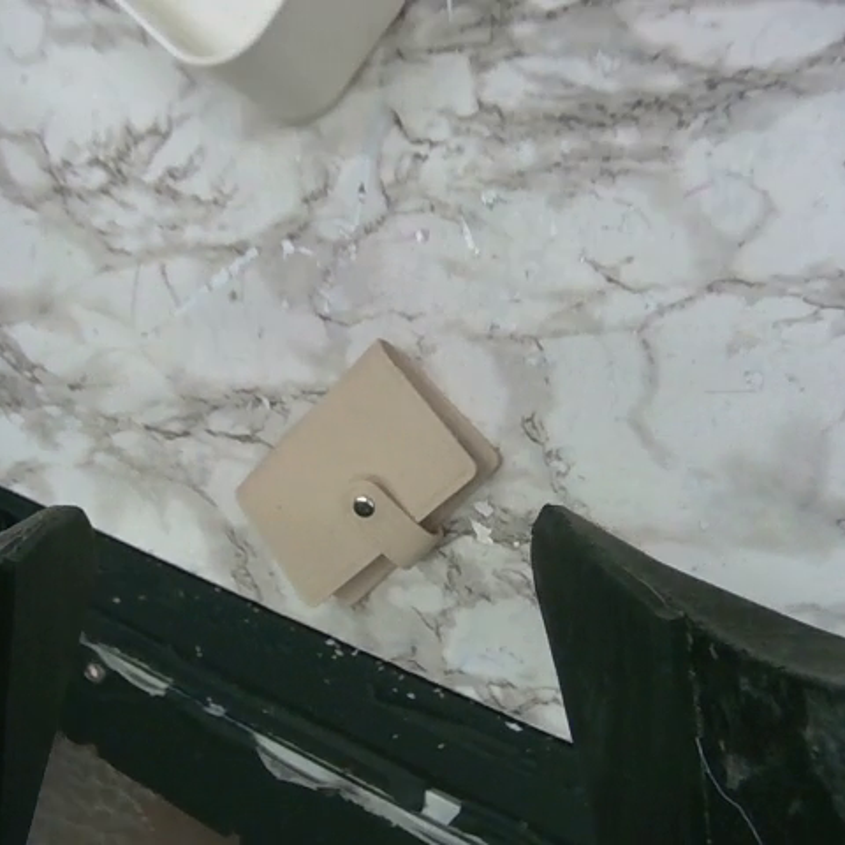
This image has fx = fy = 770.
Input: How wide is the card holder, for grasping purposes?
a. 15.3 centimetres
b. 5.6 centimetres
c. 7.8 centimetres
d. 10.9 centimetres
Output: d. 10.9 centimetres
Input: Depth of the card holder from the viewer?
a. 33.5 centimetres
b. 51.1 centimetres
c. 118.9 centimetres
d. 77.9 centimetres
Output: a. 33.5 centimetres
